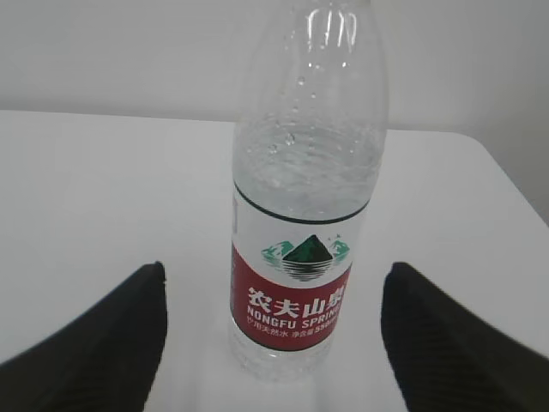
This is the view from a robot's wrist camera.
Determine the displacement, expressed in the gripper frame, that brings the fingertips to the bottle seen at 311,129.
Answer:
Right: 16mm; up: 29mm; forward: 51mm
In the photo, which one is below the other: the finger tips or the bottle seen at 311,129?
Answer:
The finger tips
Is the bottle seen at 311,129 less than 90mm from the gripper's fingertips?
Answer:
Yes
